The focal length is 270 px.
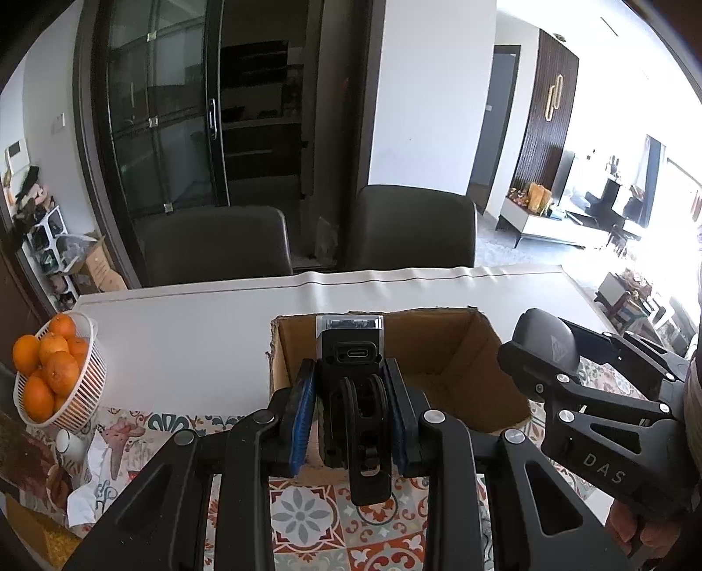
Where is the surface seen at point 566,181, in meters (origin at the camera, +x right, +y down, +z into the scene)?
(2.447, -1.318, 2.065)

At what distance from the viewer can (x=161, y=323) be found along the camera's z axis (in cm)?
42.9

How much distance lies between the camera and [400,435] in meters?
0.07

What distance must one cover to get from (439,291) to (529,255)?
2.31 meters

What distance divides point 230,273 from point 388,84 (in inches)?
42.02

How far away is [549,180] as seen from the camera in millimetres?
2145

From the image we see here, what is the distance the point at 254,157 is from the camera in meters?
2.70

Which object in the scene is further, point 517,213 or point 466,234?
point 517,213

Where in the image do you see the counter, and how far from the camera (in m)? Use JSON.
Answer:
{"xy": [184, 334], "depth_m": 0.420}

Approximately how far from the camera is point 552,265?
68.5cm

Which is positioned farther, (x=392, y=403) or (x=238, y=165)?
(x=238, y=165)

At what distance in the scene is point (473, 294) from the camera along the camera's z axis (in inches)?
21.63

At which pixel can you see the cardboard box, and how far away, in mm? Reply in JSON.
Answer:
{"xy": [428, 351], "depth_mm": 338}

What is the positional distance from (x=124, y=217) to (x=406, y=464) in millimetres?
1817

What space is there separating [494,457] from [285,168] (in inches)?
130.29

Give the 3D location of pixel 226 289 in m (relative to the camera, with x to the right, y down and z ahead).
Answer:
(-0.248, -0.019, 0.511)

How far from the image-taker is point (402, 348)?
32.5cm

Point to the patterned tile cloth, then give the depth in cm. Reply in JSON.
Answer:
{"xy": [303, 518], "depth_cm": 23.5}

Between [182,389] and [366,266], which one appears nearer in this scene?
[182,389]

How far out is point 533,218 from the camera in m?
2.02
